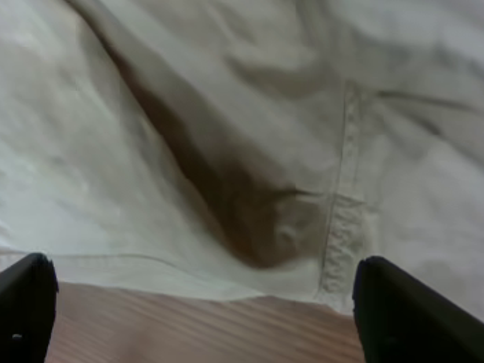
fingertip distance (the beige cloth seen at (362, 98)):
18.6 cm
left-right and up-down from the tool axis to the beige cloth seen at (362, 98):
8.8 cm to the right and 2.4 cm down
